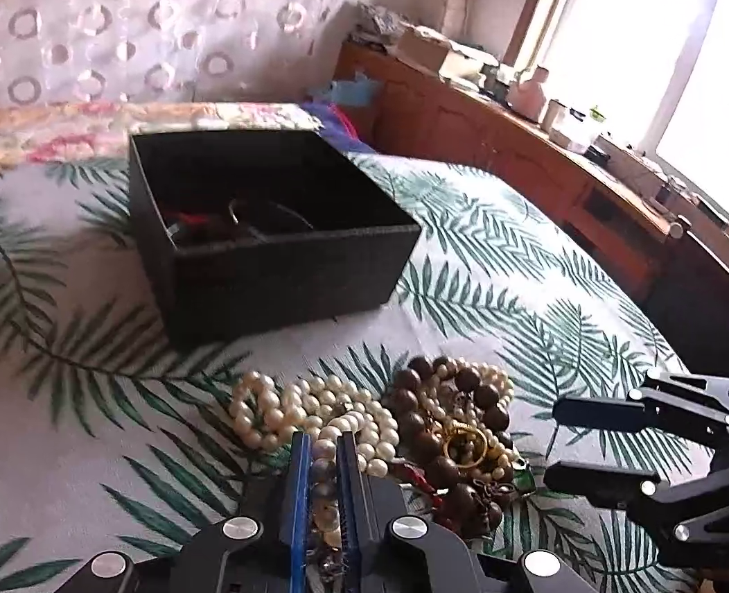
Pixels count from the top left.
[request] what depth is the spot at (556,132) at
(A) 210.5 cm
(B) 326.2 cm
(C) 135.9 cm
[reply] (C) 135.9 cm
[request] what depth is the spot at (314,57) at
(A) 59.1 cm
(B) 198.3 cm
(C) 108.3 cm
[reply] (B) 198.3 cm
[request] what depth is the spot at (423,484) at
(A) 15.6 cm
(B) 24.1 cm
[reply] (A) 15.6 cm
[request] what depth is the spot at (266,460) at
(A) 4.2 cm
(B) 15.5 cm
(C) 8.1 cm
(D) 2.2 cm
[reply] (B) 15.5 cm
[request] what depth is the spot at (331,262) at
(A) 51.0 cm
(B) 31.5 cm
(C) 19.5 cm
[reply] (C) 19.5 cm
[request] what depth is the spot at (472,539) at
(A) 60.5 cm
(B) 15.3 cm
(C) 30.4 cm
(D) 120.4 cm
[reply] (B) 15.3 cm
